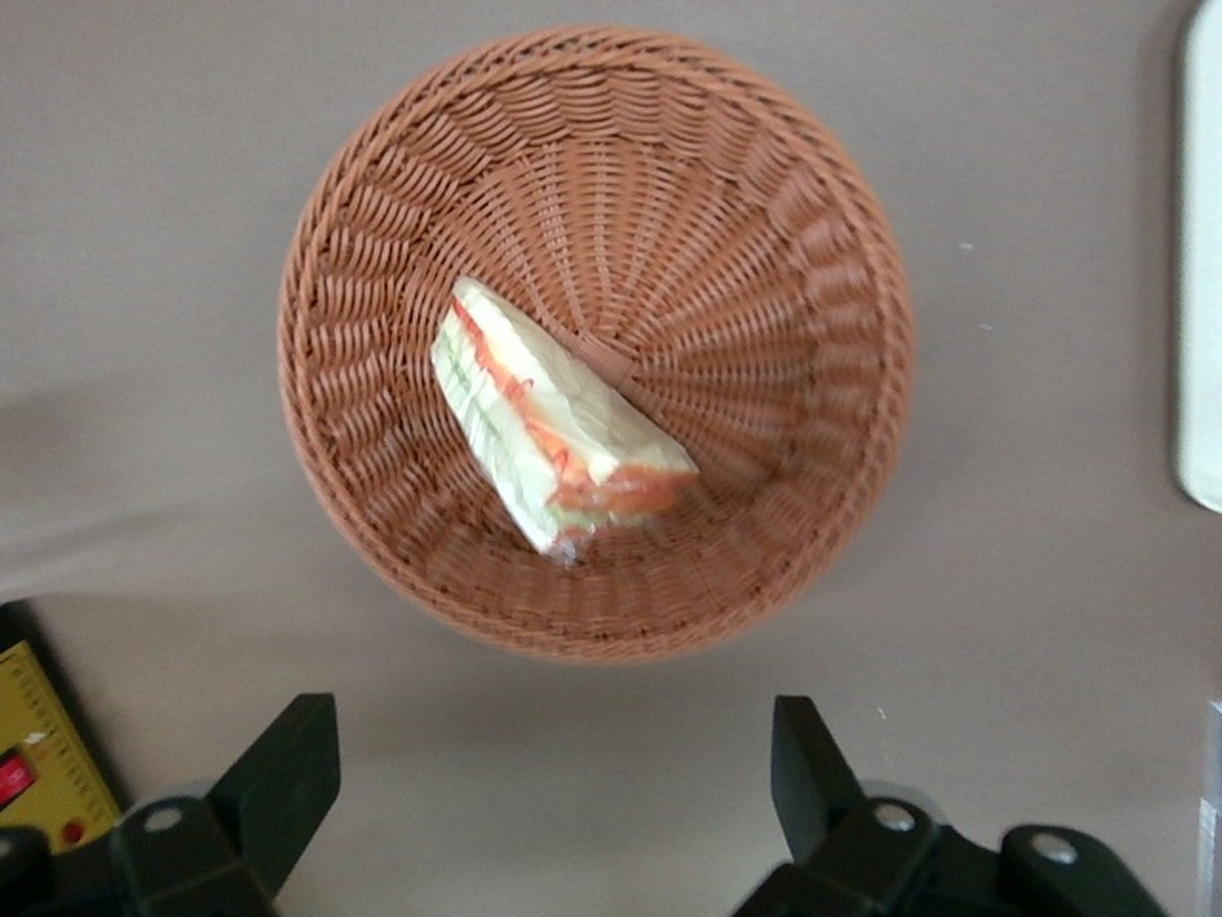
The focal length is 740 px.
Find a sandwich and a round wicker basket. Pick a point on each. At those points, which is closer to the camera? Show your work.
Sandwich: at (552, 428), depth ≈ 29.4 cm
Round wicker basket: at (800, 211), depth ≈ 33.8 cm
Compare the depths: 29.4 < 33.8
Answer: sandwich
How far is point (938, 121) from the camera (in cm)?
35.2
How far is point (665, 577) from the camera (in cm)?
40.1
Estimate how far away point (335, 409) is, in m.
0.365
